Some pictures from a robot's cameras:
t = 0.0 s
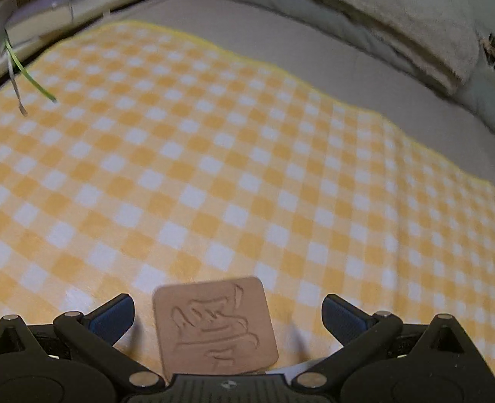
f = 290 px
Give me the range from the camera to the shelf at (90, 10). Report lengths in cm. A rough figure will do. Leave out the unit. 35
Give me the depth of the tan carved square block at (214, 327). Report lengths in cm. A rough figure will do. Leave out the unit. 16
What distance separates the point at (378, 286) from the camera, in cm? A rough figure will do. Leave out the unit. 23
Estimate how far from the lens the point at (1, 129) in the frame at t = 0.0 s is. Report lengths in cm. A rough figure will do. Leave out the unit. 21
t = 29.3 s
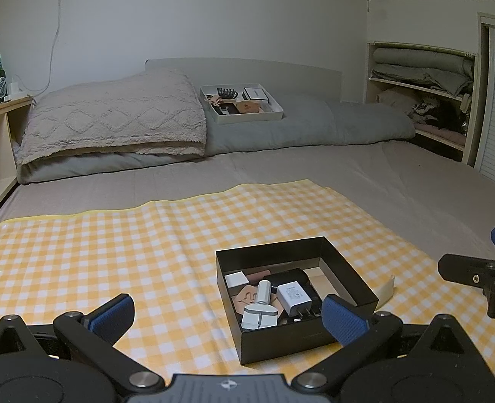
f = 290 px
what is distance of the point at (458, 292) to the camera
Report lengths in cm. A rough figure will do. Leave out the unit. 43
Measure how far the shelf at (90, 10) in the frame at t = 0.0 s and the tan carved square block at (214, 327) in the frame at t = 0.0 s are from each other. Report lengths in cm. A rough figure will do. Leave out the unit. 51
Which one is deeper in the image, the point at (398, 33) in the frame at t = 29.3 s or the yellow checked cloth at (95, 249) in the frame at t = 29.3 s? point at (398, 33) in the frame at t = 29.3 s
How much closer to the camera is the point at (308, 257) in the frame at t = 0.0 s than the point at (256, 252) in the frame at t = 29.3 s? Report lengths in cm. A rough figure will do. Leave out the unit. 23
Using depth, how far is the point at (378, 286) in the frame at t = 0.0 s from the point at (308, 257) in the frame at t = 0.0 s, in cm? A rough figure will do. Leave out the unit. 7
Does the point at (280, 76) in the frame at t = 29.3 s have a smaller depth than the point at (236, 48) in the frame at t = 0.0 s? No.
